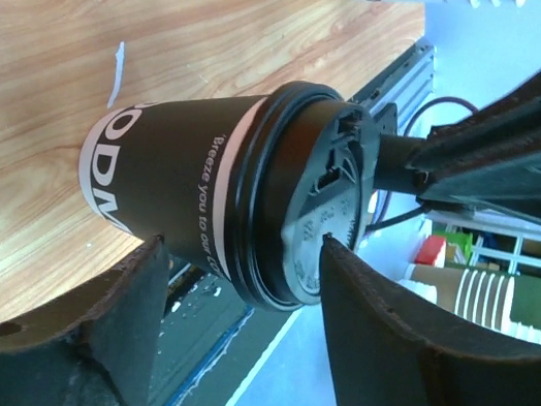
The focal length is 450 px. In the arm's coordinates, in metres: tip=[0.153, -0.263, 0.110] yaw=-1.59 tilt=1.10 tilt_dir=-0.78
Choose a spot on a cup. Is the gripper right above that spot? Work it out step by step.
Cup: at (184, 188)
Going straight down, the gripper lands at: (243, 244)
Gap right in the image ~ -0.004 m
Gap up in the image ~ 0.017 m
Image right, in the arm's axes = (cos(yaw), sin(yaw)) = (cos(-1.59), sin(-1.59)) = (-0.019, -1.000)
Image up, in the arm's axes = (-sin(yaw), cos(yaw)) = (1.000, -0.019)
Move = gap right * image right + gap up * image up = -0.004 * (-0.019, -1.000) + 0.017 * (1.000, -0.019) = (0.017, 0.004) m
Target = tip + move = (0.153, -0.263) + (0.017, 0.004) = (0.170, -0.259) m
Distance to move = sqrt(0.017**2 + 0.004**2) = 0.017 m
Lined up (within 0.02 m)? 0.017 < 0.02, so yes
